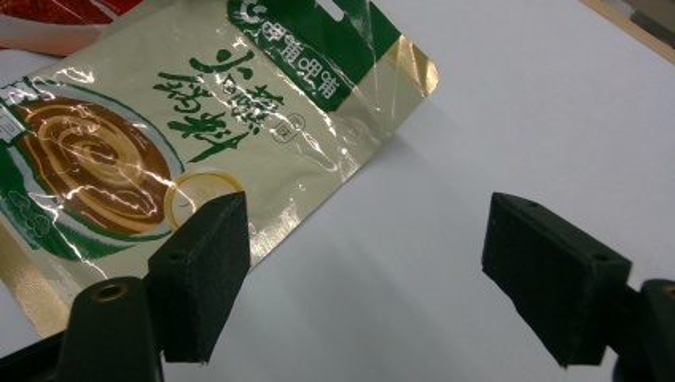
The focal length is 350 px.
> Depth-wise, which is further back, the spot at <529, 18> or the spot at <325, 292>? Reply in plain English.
The spot at <529, 18> is more distant.
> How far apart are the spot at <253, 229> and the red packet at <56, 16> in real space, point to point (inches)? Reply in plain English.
roughly 5.0 inches
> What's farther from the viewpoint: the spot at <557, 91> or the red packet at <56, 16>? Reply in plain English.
Probably the spot at <557, 91>.
